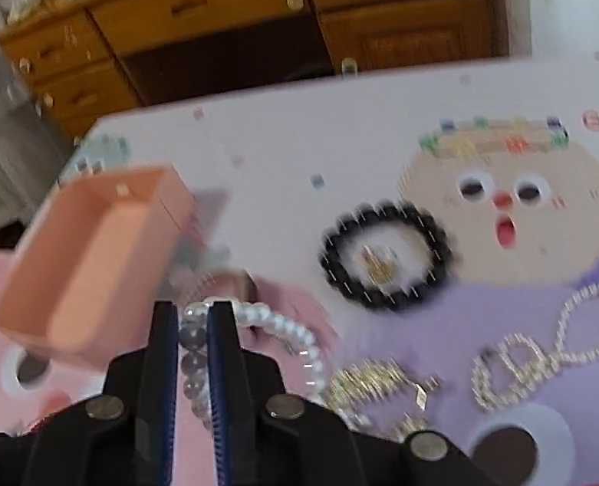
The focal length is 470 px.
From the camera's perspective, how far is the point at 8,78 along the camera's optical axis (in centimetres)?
111.5

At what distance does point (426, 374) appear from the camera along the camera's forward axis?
0.266 m

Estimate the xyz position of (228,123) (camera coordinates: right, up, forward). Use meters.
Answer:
(-0.073, 0.126, 0.480)

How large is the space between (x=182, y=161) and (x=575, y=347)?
1.282ft

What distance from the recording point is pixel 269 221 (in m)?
0.378

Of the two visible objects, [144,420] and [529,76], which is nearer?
[144,420]

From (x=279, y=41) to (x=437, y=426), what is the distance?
4.098 feet

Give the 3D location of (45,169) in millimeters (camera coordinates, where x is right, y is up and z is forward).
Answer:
(-780, 220, 1287)

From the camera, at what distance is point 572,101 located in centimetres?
35.5

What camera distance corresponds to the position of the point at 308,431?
77mm

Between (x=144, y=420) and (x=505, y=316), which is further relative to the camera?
(x=505, y=316)

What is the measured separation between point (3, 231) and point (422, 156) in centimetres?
172.9

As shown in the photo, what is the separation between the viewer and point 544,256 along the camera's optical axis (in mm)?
286

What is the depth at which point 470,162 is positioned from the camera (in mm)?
352

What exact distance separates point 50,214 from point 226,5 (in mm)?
632

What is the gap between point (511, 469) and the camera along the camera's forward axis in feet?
0.707

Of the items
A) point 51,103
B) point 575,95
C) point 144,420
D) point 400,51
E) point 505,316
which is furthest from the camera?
point 51,103

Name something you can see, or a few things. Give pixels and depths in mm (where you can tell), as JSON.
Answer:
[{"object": "open peach box", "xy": [97, 263], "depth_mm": 400}, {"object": "black bead bracelet", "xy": [389, 255]}, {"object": "gold clip", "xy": [373, 385], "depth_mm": 268}]
